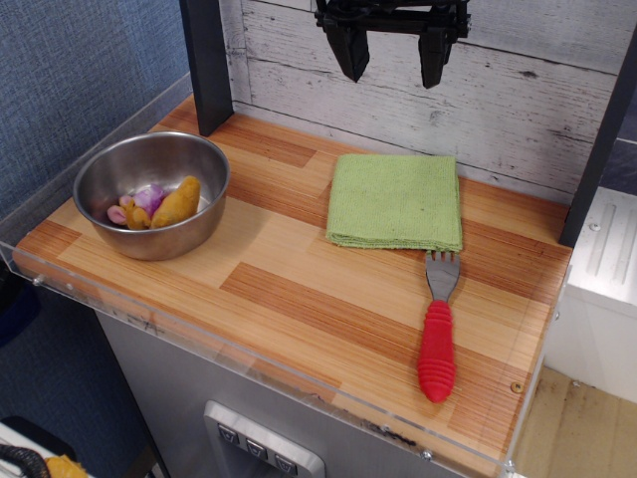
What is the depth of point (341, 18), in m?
0.39
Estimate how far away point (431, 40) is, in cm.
36.9
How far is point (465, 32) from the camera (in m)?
0.37
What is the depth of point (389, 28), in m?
0.39
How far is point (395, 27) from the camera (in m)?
0.38
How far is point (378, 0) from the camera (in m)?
0.36
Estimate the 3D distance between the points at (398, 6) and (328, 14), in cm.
5.2
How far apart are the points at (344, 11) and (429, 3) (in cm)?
6.3
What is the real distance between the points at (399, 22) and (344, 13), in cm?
3.9
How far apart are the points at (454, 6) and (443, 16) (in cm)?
0.8
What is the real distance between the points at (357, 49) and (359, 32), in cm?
1.1
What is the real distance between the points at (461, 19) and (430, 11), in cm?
2.3
